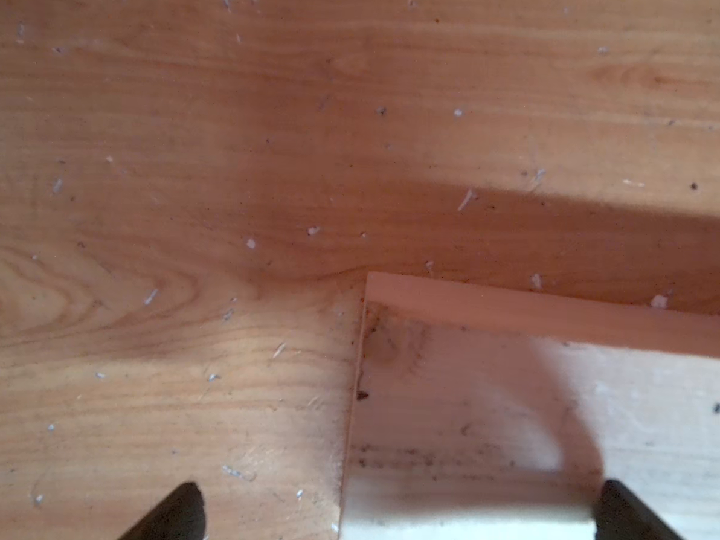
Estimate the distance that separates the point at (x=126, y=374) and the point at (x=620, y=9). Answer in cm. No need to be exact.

Around 17 centimetres.

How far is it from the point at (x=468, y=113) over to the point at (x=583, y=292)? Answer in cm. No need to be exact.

Around 6 centimetres.

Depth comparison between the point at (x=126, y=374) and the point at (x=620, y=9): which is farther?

The point at (x=126, y=374).

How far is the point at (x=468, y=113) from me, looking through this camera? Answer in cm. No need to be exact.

Around 11 centimetres.

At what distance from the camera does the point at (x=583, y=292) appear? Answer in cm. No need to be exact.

Around 12 centimetres.

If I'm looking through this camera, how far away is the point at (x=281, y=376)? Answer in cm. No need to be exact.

Around 12 centimetres.

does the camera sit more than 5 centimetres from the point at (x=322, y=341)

Yes.

